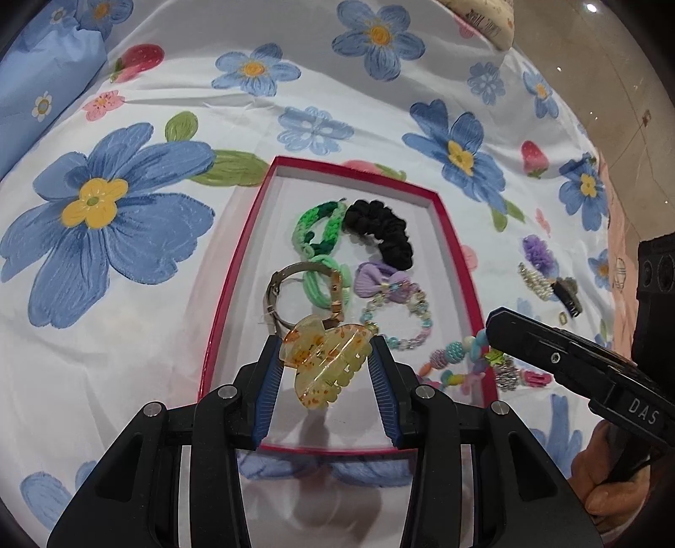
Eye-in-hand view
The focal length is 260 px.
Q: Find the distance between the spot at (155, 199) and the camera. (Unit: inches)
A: Around 8.2 inches.
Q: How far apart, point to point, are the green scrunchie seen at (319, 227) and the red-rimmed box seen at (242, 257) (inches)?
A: I'd say 3.5 inches.
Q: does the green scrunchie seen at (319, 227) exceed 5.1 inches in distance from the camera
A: Yes.
